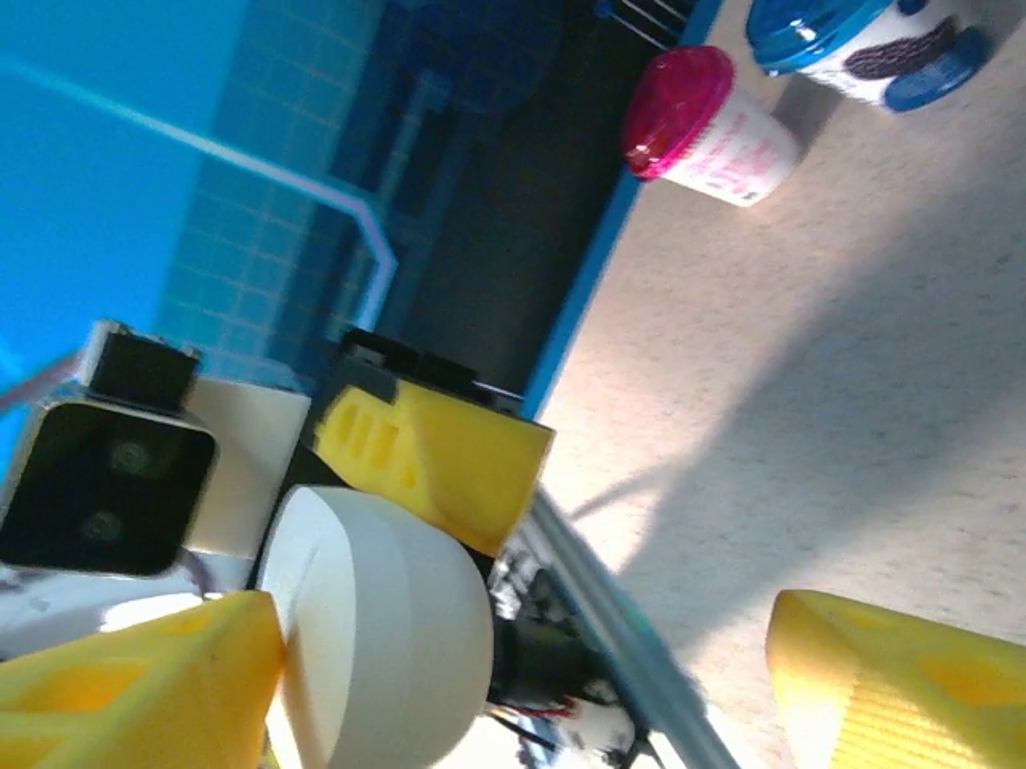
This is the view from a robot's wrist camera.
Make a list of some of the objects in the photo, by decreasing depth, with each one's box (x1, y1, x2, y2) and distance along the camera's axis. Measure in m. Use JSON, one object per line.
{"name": "pink lidded cup", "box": [622, 46, 802, 207], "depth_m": 0.424}
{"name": "blue lidded cup", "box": [745, 0, 991, 112], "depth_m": 0.340}

